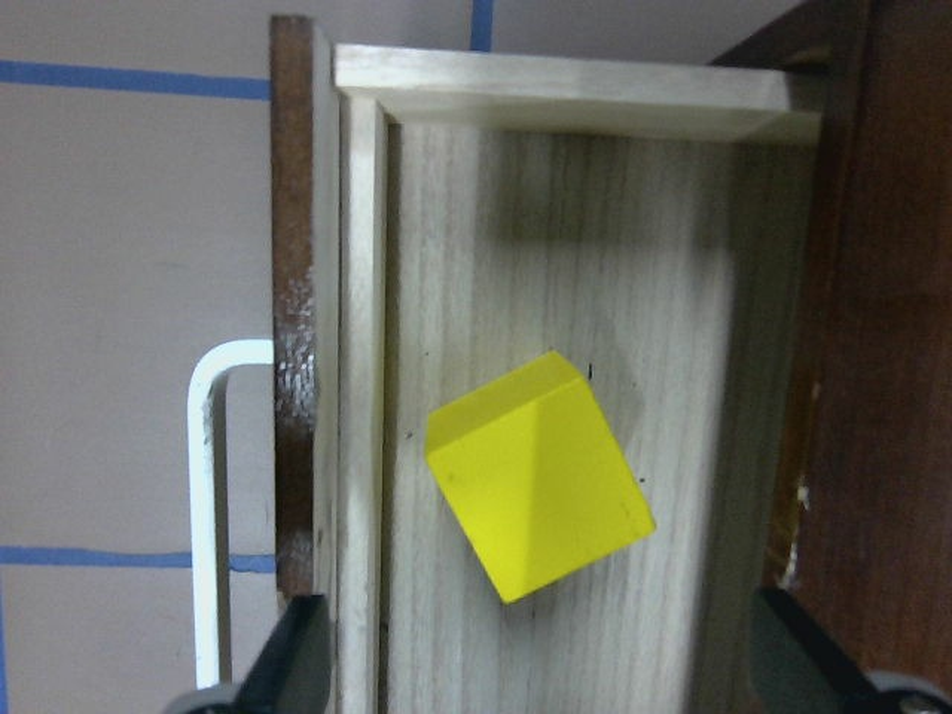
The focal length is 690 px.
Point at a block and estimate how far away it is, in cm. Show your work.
Pixel: (530, 469)
Opposite edges: (488, 384), (579, 567)
Size in pixels = √((579 - 488)² + (567 - 384)²) = 204 px
Real size ≈ 6.5 cm
Depth = focal length × real size / size in pixels = 690 × 6.5 / 204 = 22.0 cm
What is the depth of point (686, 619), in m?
0.264
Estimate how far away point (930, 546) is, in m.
0.153
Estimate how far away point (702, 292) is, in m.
0.237
